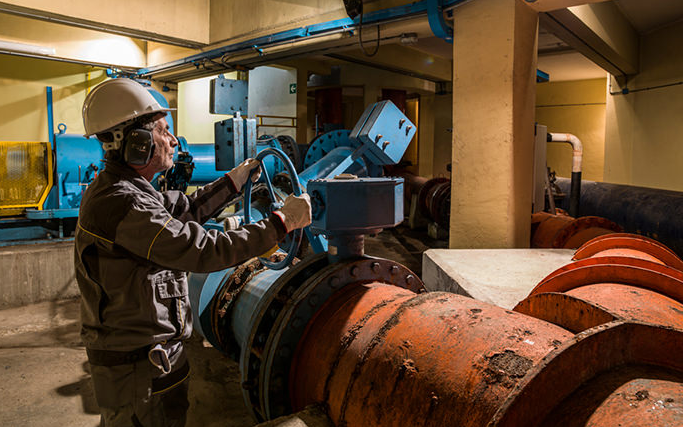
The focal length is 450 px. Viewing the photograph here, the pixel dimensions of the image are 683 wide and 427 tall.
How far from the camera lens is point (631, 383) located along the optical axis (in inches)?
28.9

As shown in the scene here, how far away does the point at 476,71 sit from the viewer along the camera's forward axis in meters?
3.45

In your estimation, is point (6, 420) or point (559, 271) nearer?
point (559, 271)

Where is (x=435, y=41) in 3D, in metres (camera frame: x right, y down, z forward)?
(1.46, -2.66, 6.97)

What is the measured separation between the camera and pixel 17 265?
4430mm

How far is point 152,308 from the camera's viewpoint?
4.62 ft

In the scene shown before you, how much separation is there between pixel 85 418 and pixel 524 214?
326 centimetres

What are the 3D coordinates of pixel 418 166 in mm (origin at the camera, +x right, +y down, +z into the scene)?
(1859, -1128, 10782)

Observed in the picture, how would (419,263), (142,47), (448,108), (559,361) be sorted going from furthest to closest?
(448,108) → (142,47) → (419,263) → (559,361)

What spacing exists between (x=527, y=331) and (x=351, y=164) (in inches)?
118

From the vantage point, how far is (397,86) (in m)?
9.68

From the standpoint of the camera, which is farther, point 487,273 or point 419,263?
point 419,263

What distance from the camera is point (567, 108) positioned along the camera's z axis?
10748 mm

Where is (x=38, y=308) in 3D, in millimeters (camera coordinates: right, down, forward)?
(-2932, 921, 4357)

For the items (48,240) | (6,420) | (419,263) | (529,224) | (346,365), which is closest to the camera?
(346,365)

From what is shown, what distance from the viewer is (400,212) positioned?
5.25 feet

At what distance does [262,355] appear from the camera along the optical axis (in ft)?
4.66

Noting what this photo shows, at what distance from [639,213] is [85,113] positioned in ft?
16.0

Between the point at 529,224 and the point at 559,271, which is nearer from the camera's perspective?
the point at 559,271

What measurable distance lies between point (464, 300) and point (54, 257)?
4758mm

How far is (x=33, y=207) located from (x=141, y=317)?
4256mm

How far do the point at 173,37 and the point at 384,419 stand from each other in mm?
6173

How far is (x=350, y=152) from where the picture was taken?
158 inches
